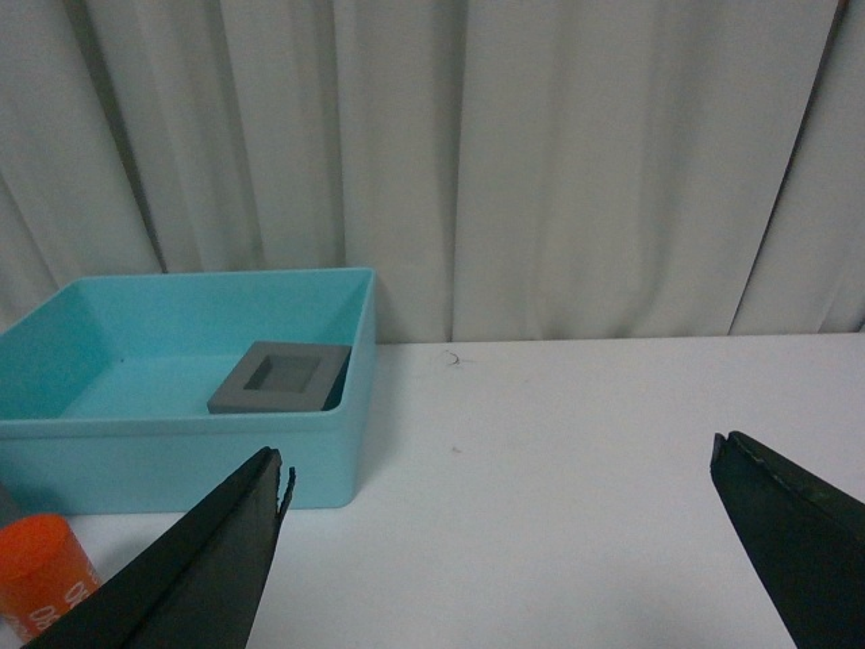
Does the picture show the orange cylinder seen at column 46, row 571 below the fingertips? yes
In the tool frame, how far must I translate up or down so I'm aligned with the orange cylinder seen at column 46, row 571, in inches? down by 7.6
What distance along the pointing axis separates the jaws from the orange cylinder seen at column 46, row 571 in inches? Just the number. 4.4
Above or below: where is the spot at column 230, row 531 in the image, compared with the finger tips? below
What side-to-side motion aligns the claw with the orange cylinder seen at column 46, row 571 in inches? left by 8.7
